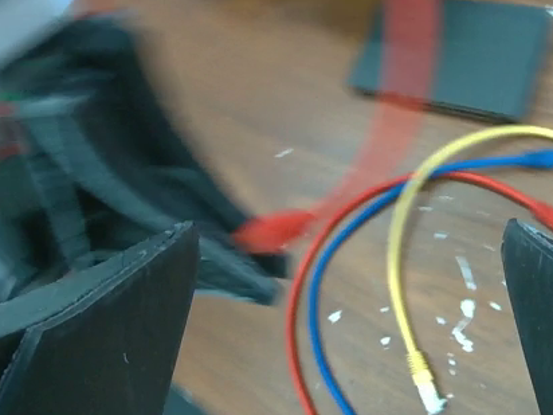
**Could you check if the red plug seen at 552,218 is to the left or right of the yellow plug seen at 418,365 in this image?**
right

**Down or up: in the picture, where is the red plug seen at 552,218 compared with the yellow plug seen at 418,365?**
up

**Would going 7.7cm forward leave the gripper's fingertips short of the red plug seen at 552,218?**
yes

